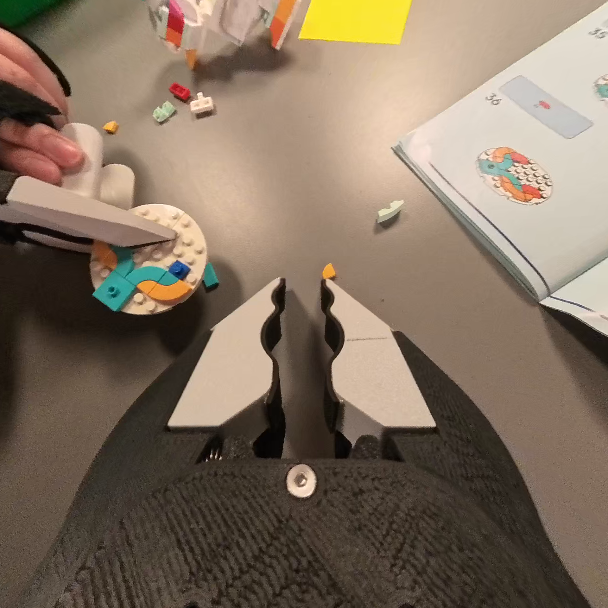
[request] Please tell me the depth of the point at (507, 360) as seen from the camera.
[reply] approx. 134 mm
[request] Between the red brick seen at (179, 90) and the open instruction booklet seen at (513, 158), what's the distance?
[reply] approx. 239 mm
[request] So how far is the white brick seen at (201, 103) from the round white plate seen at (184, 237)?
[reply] approx. 126 mm
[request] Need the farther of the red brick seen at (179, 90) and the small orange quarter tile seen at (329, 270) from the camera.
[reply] the red brick
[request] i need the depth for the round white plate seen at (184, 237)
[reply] approx. 140 mm
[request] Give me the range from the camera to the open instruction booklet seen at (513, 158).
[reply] approx. 152 mm
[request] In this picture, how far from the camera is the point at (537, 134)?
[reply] approx. 152 mm
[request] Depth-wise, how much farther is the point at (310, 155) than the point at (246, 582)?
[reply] approx. 138 mm
